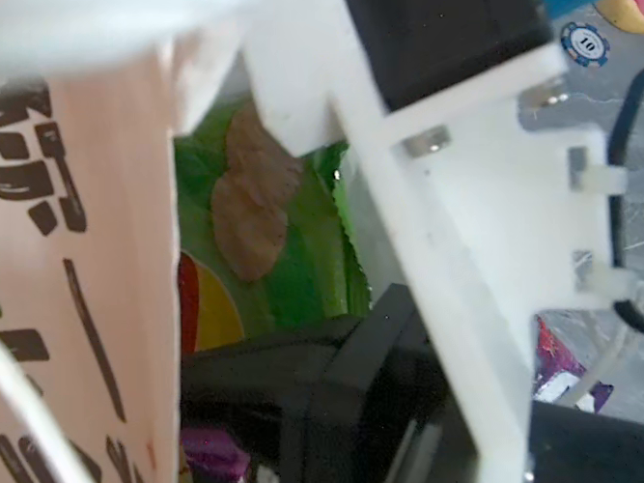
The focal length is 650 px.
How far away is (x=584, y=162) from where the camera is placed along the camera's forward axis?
4.64 inches

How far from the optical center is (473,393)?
0.359ft

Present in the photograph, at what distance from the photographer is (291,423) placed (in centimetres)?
11.6

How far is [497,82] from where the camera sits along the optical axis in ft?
0.341

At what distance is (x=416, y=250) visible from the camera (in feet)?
0.356

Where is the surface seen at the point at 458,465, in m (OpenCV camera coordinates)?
(0.019, 0.031, 0.108)

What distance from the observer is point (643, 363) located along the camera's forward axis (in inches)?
19.74

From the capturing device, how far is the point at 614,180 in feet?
0.385

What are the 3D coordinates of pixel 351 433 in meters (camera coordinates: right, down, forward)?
(0.003, 0.029, 0.113)

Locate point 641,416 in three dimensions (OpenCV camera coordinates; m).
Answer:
(0.195, 0.104, 0.486)

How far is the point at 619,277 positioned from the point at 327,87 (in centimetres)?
5.4

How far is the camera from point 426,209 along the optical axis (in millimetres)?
111

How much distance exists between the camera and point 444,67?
0.105 metres
